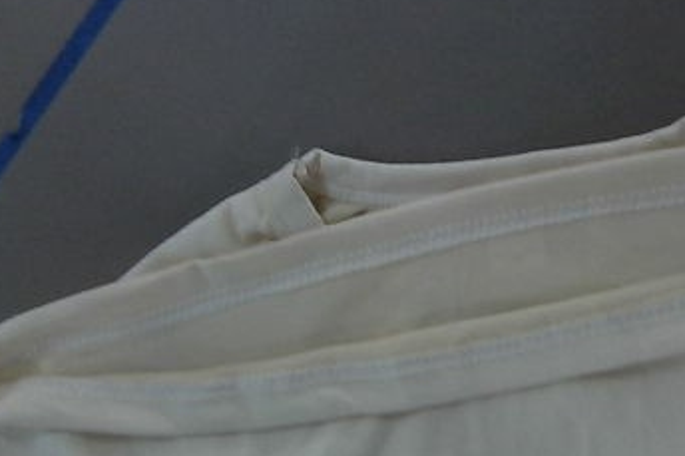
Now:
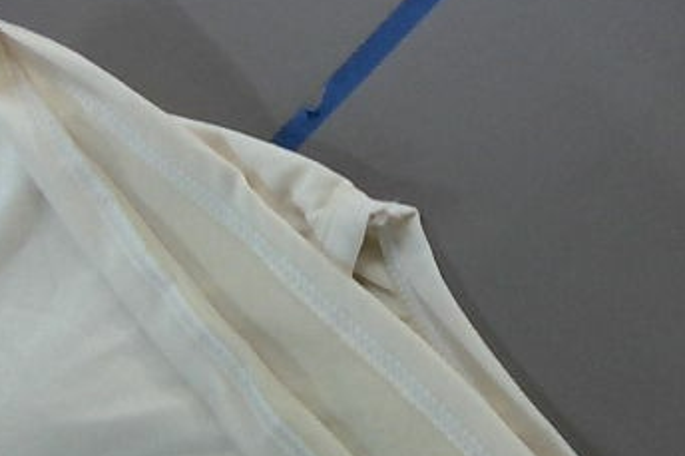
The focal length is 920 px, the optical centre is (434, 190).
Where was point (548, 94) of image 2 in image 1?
[192, 98]
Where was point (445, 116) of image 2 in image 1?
[115, 127]
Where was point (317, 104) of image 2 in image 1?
[14, 130]
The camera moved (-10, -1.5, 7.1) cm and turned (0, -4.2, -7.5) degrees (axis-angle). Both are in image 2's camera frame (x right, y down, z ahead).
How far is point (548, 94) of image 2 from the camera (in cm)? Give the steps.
Match in image 1: (192, 98)
Lens distortion: small
With the camera's turn undone = (192, 98) rotated by (0, 4.2, 7.5) degrees = (276, 74)
Disparity in x = 276 - 548 = -272 px
Pixels from centre = 276 - 434 = -158 px
Depth = (focal length × move right - pixels from centre × move ahead) / disparity = (920 × (-10) - (-158) × 7.1) / (-272) = (-9200 - (-1121.8)) / (-272) = -8078.2 / (-272) = 29.7 cm
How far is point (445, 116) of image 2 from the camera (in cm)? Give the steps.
Match in image 1: (115, 127)
Lens distortion: small
With the camera's turn undone = (115, 127) rotated by (0, 4.2, 7.5) degrees = (199, 93)
Disparity in x = 199 - 445 = -246 px
Pixels from centre = 199 - 434 = -235 px
Depth = (focal length × move right - pixels from centre × move ahead) / disparity = (920 × (-10) - (-235) × 7.1) / (-246) = (-9200 - (-1668.5)) / (-246) = -7531.5 / (-246) = 30.6 cm
